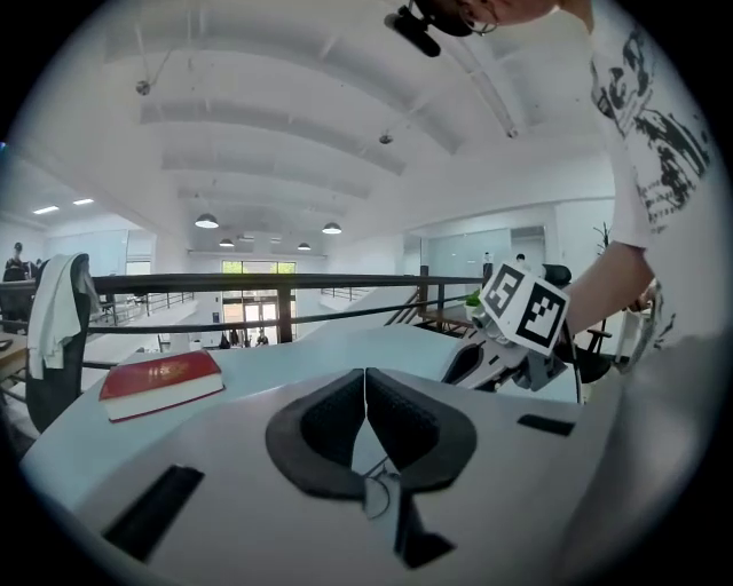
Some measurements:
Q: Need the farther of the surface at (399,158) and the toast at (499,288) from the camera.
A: Not in frame
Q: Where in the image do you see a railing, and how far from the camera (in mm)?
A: (288,282), 783 mm
